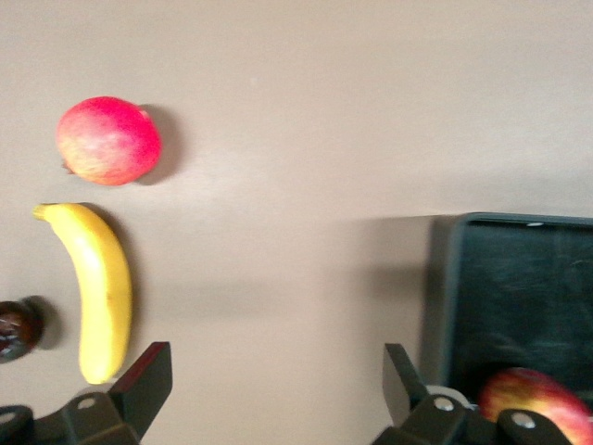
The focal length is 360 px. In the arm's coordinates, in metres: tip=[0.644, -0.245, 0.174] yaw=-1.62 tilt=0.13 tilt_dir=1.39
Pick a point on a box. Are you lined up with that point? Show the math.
Box: pixel (519, 278)
Spot straight below the gripper: (312, 278)
Offset right in the image ≈ 0.184 m
Offset up in the image ≈ 0.002 m
Image right, in the arm's axes = (cos(yaw), sin(yaw)) = (cos(-1.62), sin(-1.62)) = (-0.049, -0.999)
Image up, in the arm's axes = (-sin(yaw), cos(yaw)) = (0.999, -0.049)
Move = offset right * image right + offset up * image up = 0.184 * (-0.049, -0.999) + 0.002 * (0.999, -0.049) = (-0.007, -0.184) m
New position = tip + move = (0.644, -0.245) + (-0.007, -0.184) = (0.637, -0.429) m
Length of the move = sqrt((-0.007)^2 + (-0.184)^2) = 0.184 m
Lined up (within 0.02 m)? 0.184 >= 0.02, so no
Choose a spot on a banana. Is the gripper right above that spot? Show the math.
Banana: pixel (100, 287)
Spot straight below the gripper: (312, 278)
Offset right in the image ≈ -0.198 m
Offset up in the image ≈ -0.005 m
Image right, in the arm's axes = (cos(yaw), sin(yaw)) = (cos(-1.62), sin(-1.62)) = (-0.049, -0.999)
Image up, in the arm's axes = (-sin(yaw), cos(yaw)) = (0.999, -0.049)
Move = offset right * image right + offset up * image up = -0.198 * (-0.049, -0.999) + (-0.005) * (0.999, -0.049) = (0.005, 0.198) m
New position = tip + move = (0.644, -0.245) + (0.005, 0.198) = (0.649, -0.047) m
Length of the move = sqrt(0.005^2 + 0.198^2) = 0.198 m
Lined up (within 0.02 m)? 0.198 >= 0.02, so no
